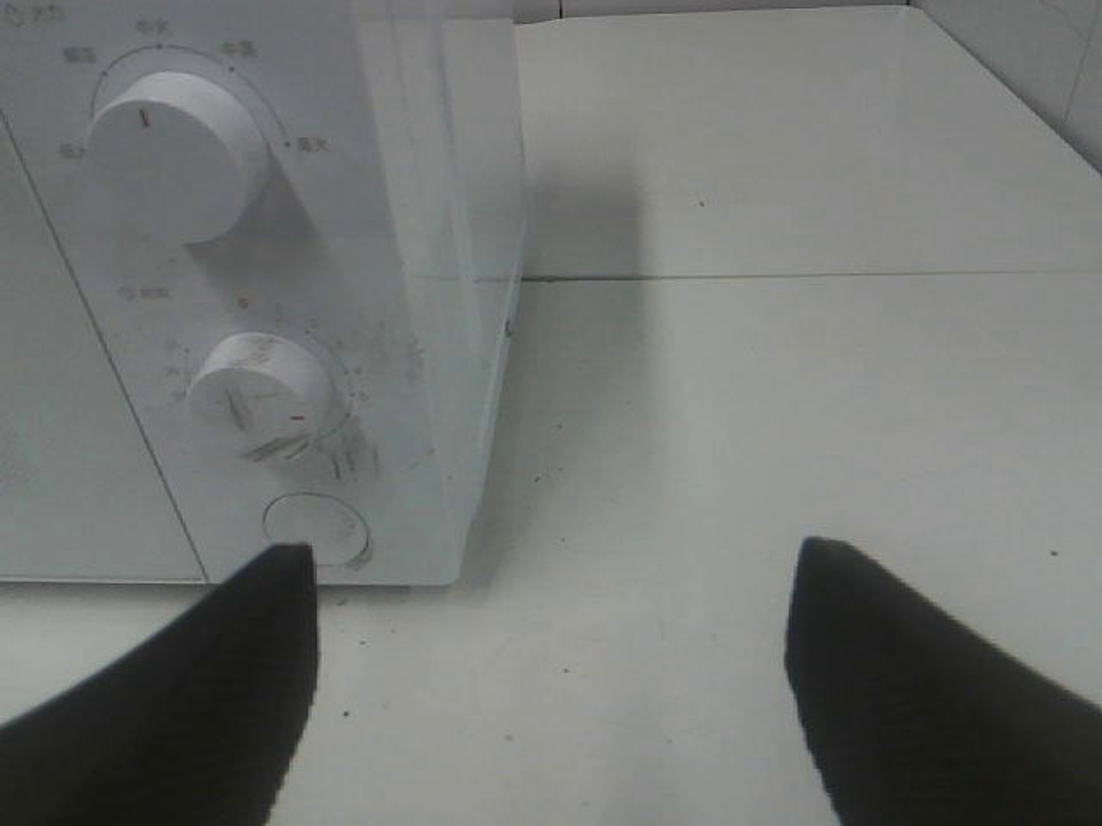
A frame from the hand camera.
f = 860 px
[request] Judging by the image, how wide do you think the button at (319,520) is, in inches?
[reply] I'd estimate 1.4 inches.
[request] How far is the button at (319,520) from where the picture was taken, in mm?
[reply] It's roughly 291 millimeters from the lens.
